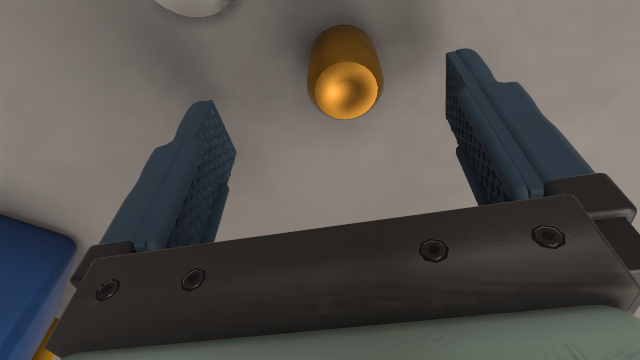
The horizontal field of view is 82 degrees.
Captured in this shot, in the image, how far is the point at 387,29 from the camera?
0.153 meters

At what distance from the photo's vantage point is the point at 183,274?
2.72 inches

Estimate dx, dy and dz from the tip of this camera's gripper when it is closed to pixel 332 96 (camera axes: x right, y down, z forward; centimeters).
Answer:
(0.1, -0.2, -1.0)

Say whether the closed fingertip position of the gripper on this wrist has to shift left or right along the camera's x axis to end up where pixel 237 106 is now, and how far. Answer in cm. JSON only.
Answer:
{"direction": "left", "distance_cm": 4.4}

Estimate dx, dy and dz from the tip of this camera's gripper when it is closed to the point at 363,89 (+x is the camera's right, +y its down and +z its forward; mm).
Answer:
(12, -4, -12)

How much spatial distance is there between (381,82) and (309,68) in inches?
1.11

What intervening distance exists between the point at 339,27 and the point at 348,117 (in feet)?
0.123

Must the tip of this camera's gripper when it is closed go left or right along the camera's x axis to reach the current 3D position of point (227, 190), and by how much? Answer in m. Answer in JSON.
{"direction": "left", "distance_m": 0.040}

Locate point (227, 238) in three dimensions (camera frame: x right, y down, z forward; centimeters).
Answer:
(-6.1, 3.9, 24.4)

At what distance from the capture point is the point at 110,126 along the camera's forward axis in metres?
0.186

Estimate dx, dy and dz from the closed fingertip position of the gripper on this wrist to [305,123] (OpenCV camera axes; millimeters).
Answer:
(-12, 1, 33)

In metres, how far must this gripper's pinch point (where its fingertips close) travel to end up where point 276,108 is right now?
0.038

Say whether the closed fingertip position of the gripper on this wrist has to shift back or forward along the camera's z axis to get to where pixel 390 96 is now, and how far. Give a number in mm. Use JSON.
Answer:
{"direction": "forward", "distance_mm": 23}

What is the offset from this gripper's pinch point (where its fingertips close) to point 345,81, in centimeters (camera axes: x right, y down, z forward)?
(0.5, -0.7, -1.4)

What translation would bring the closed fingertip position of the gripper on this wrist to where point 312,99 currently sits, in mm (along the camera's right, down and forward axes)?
(-7, -2, -7)

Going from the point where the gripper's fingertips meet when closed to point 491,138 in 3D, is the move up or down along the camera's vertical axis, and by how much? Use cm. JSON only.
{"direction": "down", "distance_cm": 1.9}

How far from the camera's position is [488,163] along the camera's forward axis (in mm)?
102

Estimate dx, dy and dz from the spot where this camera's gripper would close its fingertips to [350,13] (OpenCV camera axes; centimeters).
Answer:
(0.8, -3.8, -0.2)

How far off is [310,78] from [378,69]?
0.026 m

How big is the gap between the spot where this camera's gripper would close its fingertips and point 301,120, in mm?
35
